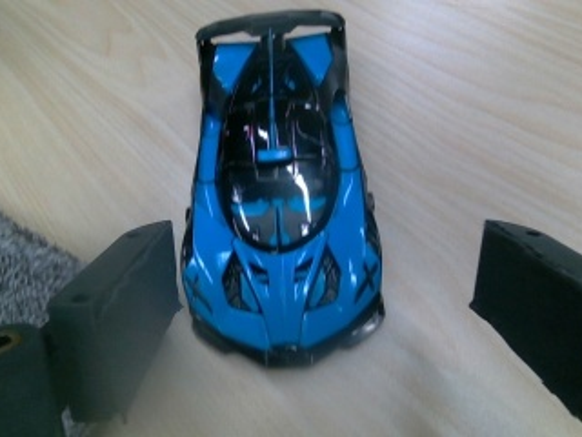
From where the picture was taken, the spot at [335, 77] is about 0.163m away.
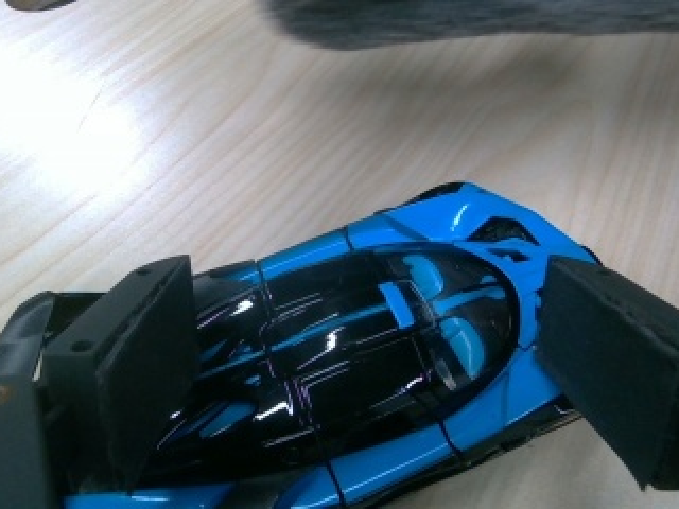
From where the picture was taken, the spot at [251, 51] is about 0.215m away.
